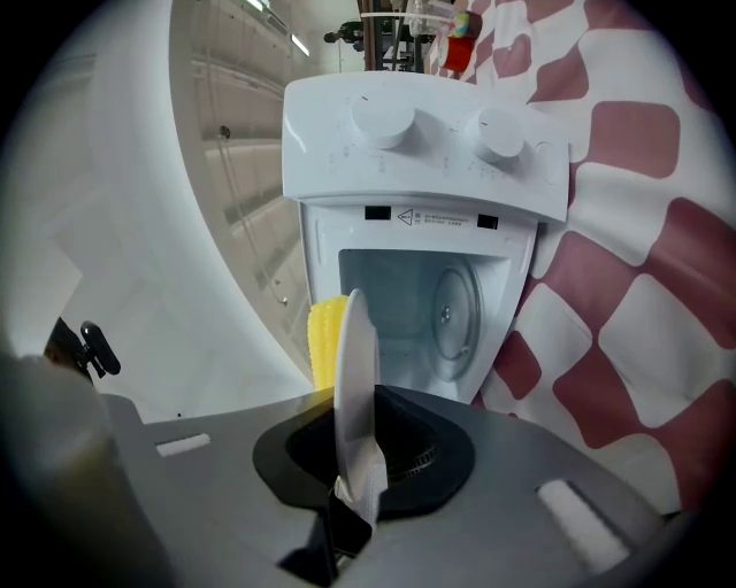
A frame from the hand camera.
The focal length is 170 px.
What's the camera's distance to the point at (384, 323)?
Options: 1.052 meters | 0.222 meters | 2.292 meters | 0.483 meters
0.483 meters
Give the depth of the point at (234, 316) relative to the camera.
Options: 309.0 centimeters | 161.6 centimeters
161.6 centimeters
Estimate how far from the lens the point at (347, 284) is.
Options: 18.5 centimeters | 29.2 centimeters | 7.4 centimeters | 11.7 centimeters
18.5 centimeters
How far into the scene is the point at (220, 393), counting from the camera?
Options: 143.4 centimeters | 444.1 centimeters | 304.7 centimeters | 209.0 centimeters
209.0 centimeters
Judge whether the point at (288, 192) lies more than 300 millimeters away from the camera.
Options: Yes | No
No
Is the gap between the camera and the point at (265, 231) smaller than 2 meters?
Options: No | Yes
No
